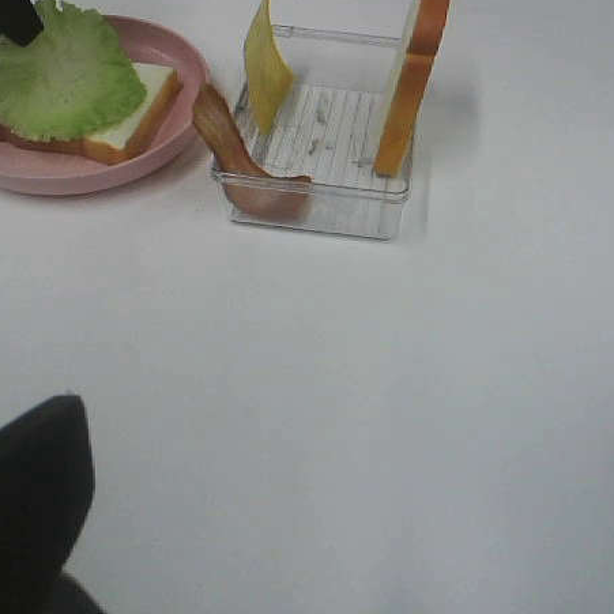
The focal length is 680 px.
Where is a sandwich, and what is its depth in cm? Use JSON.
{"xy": [68, 93], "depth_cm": 49.4}
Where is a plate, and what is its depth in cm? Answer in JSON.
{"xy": [21, 170], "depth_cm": 49.4}
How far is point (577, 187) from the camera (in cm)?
52.4
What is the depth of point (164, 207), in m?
0.49
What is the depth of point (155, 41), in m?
0.59
